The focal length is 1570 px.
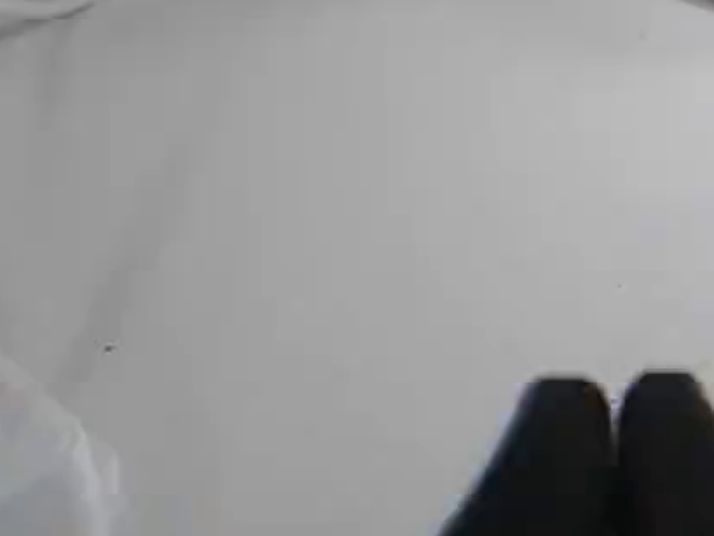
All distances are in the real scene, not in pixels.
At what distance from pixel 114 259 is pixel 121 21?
140mm

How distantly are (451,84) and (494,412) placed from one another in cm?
15.4

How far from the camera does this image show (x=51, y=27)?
566 millimetres

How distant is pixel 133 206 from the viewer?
47.2cm

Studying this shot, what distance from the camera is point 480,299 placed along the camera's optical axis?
0.422 meters

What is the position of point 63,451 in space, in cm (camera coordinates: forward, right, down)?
(35.3, -6.1, 3.8)

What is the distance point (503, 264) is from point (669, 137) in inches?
3.08

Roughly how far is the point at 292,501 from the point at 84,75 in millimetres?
215

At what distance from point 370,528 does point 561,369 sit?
0.218 feet

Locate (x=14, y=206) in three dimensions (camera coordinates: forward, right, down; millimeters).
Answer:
(478, -98, -19)

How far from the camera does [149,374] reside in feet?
1.356

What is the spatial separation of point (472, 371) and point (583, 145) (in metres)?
0.105

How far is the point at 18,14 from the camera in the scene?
569 millimetres

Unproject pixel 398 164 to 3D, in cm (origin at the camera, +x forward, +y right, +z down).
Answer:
(47.7, 1.2, -3.1)

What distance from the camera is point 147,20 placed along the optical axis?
56.3 centimetres

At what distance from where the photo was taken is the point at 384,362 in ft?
1.335

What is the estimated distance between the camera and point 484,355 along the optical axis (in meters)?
0.404

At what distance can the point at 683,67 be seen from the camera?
0.506 m
